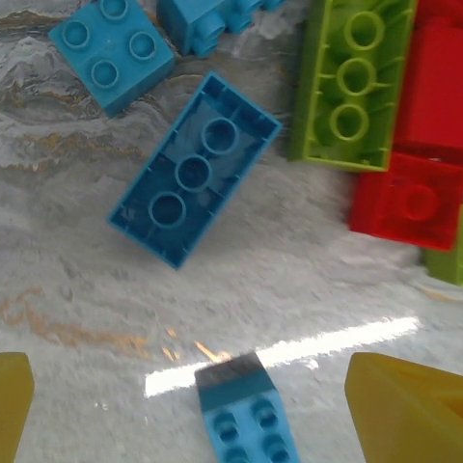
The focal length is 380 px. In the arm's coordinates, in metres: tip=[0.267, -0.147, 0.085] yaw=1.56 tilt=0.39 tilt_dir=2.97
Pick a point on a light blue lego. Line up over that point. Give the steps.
Light blue lego: at (246, 422)
Spot straight below the gripper: (177, 304)
Gap right in the picture ~ 0.026 m
Gap up in the picture ~ -0.043 m
Picture right, in the arm's axes = (cos(yaw), sin(yaw)) = (cos(1.56), sin(1.56)) = (0.011, 1.000)
Picture up, in the arm's axes = (-sin(yaw), cos(yaw)) = (-1.000, 0.011)
Move = gap right * picture right + gap up * picture up = 0.026 * (0.011, 1.000) + (-0.043) * (-1.000, 0.011) = (0.043, 0.026) m
Target = tip + move = (0.267, -0.147) + (0.043, 0.026) = (0.310, -0.121) m
Distance to move = sqrt(0.043**2 + 0.026**2) = 0.050 m
Lined up before moving (within 0.02 m)? 0.050 >= 0.02, so no
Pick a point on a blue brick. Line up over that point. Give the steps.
Blue brick: at (108, 42)
Spot straight below the gripper: (177, 304)
Gap right in the picture ~ -0.025 m
Gap up in the picture ~ 0.099 m
Picture right, in the arm's axes = (cos(yaw), sin(yaw)) = (cos(1.56), sin(1.56)) = (0.011, 1.000)
Picture up, in the arm's axes = (-sin(yaw), cos(yaw)) = (-1.000, 0.011)
Move = gap right * picture right + gap up * picture up = -0.025 * (0.011, 1.000) + 0.099 * (-1.000, 0.011) = (-0.099, -0.024) m
Target = tip + move = (0.267, -0.147) + (-0.099, -0.024) = (0.168, -0.171) m
Distance to move = sqrt((-0.099)**2 + (-0.024)**2) = 0.102 m
Lined up before moving (within 0.02 m)? 0.102 >= 0.02, so no
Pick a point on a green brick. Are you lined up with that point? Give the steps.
Green brick: at (357, 40)
Spot straight below the gripper: (177, 304)
Gap right in the picture ~ 0.067 m
Gap up in the picture ~ 0.104 m
Picture right, in the arm's axes = (cos(yaw), sin(yaw)) = (cos(1.56), sin(1.56)) = (0.011, 1.000)
Picture up, in the arm's axes = (-sin(yaw), cos(yaw)) = (-1.000, 0.011)
Move = gap right * picture right + gap up * picture up = 0.067 * (0.011, 1.000) + 0.104 * (-1.000, 0.011) = (-0.103, 0.068) m
Target = tip + move = (0.267, -0.147) + (-0.103, 0.068) = (0.164, -0.079) m
Distance to move = sqrt((-0.103)**2 + 0.068**2) = 0.123 m
Lined up (within 0.02 m)? 0.123 >= 0.02, so no
